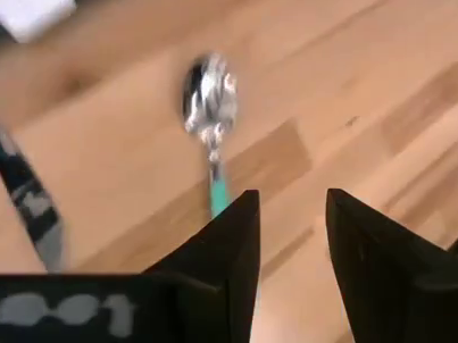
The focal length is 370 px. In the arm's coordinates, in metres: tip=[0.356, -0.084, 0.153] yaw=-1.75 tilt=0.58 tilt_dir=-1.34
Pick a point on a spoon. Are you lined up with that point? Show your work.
Spoon: at (208, 105)
Where the gripper would land: (158, 145)
Error right in the image ≈ 0.033 m
Error up in the image ≈ 0.026 m
Image right, in the arm's axes = (cos(yaw), sin(yaw)) = (cos(-1.75), sin(-1.75)) = (-0.178, -0.984)
Image up, in the arm's axes = (-sin(yaw), cos(yaw)) = (0.984, -0.178)
Move = error right * image right + error up * image up = 0.033 * (-0.178, -0.984) + 0.026 * (0.984, -0.178) = (0.020, -0.037) m
New position = tip + move = (0.356, -0.084) + (0.020, -0.037) = (0.376, -0.121) m
Distance to move = sqrt(0.020^2 + (-0.037)^2) = 0.042 m
Lined up (within 0.02 m)? 0.042 >= 0.02, so no
